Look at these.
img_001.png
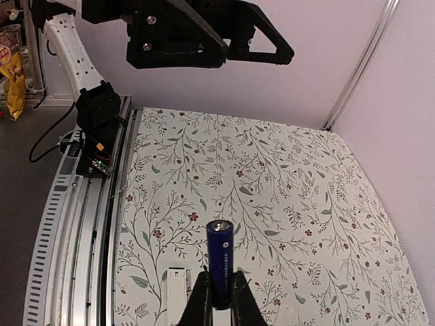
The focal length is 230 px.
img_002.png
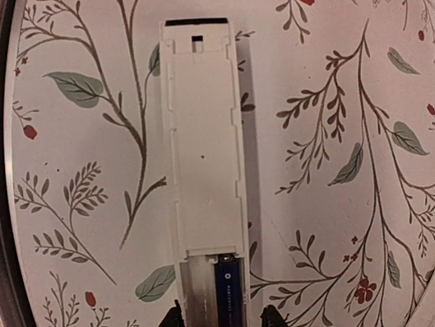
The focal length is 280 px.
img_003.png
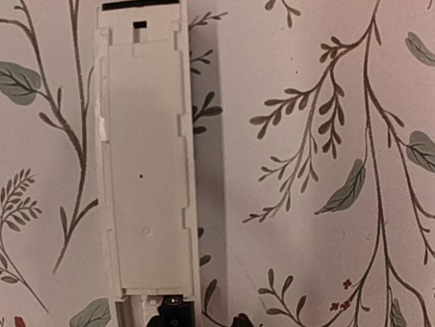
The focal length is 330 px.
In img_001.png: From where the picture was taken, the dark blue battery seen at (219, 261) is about 8.4 cm away.
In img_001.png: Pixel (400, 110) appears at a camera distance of 53.4 cm.
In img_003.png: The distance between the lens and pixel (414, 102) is 12.1 cm.
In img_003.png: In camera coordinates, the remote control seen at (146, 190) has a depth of 9.1 cm.
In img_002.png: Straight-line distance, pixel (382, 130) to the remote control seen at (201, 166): 10.0 cm.
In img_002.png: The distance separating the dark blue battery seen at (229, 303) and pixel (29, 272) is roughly 10.3 cm.
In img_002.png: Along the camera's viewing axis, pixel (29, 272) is 11.5 cm out.
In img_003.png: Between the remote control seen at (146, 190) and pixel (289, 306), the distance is 7.4 cm.
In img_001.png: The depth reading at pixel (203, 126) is 63.0 cm.
